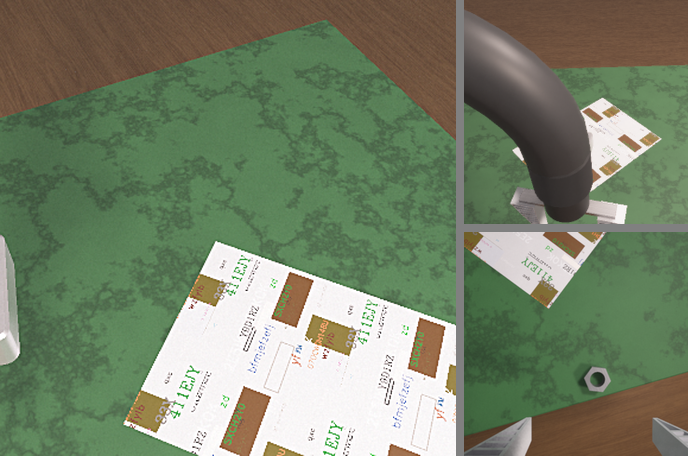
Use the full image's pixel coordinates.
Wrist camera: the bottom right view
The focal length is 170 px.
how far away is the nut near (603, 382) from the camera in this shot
around 0.238 meters

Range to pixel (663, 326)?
around 0.256 meters

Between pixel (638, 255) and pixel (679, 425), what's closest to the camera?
pixel (638, 255)

